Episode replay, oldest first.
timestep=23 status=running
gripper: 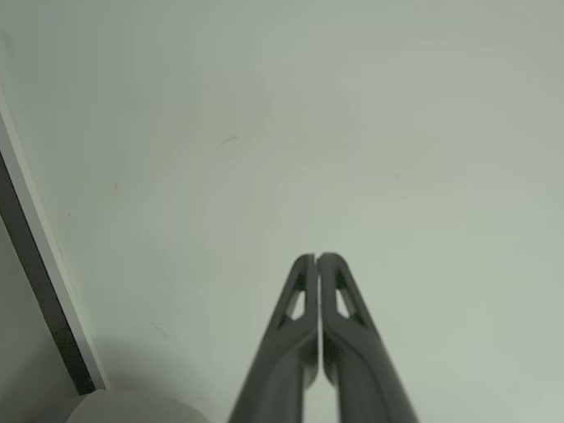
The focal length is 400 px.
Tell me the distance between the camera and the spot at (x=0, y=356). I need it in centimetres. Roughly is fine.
65 cm
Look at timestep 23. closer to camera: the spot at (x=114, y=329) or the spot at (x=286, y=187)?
the spot at (x=286, y=187)
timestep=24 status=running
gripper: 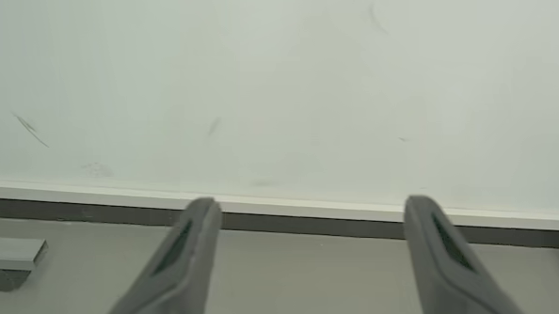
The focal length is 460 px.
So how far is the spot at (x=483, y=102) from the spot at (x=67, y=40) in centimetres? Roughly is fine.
57 cm
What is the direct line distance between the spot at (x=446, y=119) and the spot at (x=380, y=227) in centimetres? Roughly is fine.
22 cm
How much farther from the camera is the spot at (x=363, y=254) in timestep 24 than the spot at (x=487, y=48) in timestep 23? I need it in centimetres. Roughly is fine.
26 cm
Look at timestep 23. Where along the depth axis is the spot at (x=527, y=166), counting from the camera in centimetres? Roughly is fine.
55 cm
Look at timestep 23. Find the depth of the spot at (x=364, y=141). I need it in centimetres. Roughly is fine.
56 cm
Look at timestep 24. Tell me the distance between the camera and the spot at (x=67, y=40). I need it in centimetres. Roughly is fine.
61 cm
